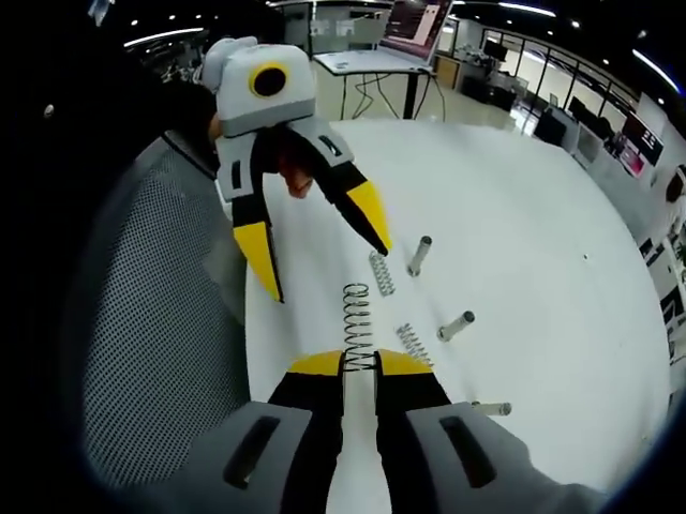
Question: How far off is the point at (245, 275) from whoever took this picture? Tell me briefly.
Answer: The point at (245, 275) sits about 11.0 inches away.

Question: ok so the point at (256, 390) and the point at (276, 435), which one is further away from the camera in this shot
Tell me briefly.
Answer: The point at (256, 390).

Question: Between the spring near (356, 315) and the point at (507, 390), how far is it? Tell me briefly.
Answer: It comes to 7.7 inches.

